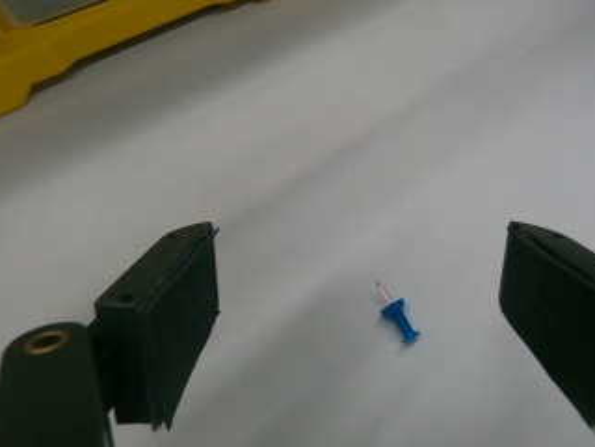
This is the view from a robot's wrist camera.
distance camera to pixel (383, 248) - 15.2 cm.
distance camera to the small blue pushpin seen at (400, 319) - 13.4 cm.
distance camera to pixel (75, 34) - 19.3 cm.
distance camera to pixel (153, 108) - 19.6 cm.
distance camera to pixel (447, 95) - 19.6 cm.
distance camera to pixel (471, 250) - 15.1 cm.
